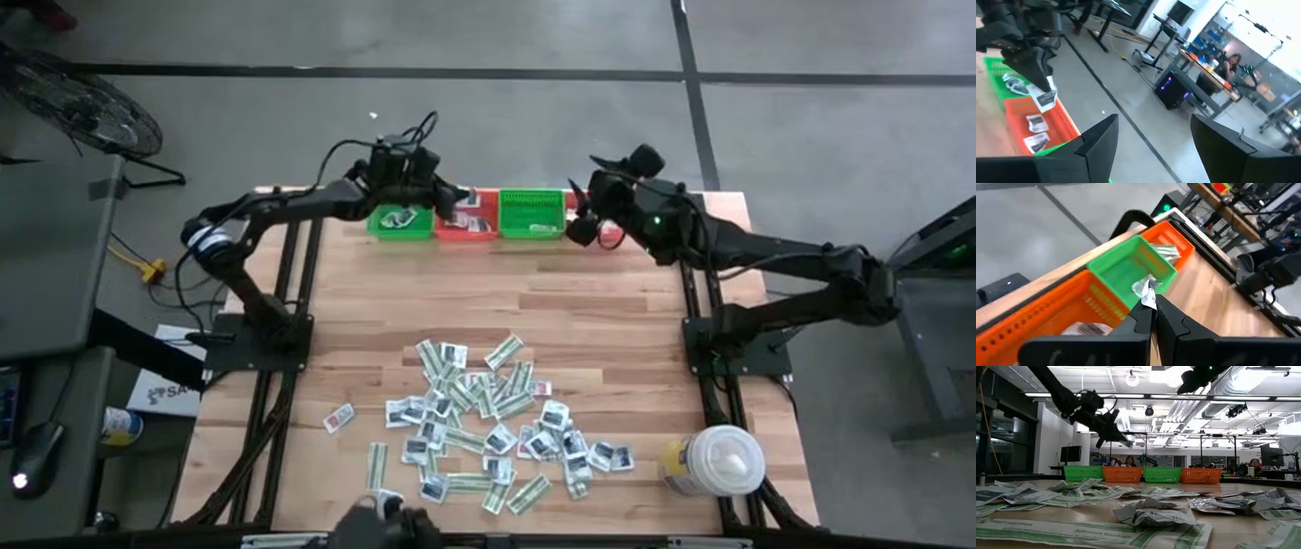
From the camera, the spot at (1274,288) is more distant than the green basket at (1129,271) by 17.3 centimeters.
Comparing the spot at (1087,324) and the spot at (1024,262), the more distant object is the spot at (1024,262).
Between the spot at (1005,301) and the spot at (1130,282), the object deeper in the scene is the spot at (1130,282).
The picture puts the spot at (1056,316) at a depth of 22.2 centimeters.
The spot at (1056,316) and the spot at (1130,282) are 14.9 centimeters apart.
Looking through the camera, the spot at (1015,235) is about 118.9 centimeters away.
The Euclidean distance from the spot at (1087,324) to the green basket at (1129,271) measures 14.7 centimeters.
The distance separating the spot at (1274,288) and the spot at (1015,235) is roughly 152.9 centimeters.
